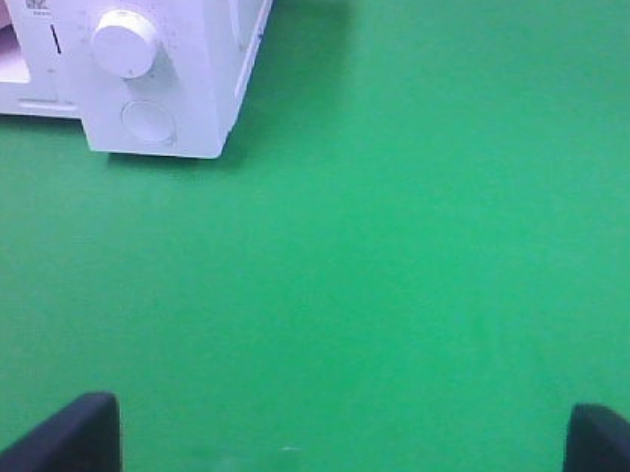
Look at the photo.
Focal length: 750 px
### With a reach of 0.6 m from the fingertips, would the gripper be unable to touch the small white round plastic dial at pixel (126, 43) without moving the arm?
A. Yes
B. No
B. No

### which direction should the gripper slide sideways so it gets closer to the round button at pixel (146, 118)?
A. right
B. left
B. left

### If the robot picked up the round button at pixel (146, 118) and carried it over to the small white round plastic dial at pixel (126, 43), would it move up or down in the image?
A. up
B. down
A. up

